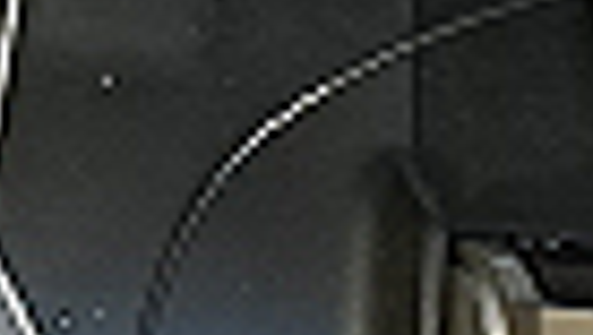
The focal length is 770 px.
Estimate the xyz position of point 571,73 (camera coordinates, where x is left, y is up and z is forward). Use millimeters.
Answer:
(-201, 69, 542)

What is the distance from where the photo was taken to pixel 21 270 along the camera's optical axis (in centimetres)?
39.0

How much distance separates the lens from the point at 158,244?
406 millimetres

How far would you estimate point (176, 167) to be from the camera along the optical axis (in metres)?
0.416

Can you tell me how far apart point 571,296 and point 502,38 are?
230 millimetres

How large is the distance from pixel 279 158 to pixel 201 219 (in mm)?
54

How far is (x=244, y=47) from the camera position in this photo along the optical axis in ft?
1.448

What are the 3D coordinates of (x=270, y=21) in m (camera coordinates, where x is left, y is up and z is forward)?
(0.014, 0.085, 0.450)

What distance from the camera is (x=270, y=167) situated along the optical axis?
1.410 ft

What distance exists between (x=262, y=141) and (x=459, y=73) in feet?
0.531

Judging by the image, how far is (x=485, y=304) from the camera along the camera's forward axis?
366 millimetres

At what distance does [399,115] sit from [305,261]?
0.106 meters

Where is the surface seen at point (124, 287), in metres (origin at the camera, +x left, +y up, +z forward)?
(0.083, -0.059, 0.397)

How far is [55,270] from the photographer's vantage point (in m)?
0.392

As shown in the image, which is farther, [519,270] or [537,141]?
[537,141]

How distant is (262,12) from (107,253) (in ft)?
0.521

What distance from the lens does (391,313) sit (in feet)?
1.354

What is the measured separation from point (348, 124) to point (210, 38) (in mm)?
91

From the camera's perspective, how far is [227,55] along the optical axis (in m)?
0.437
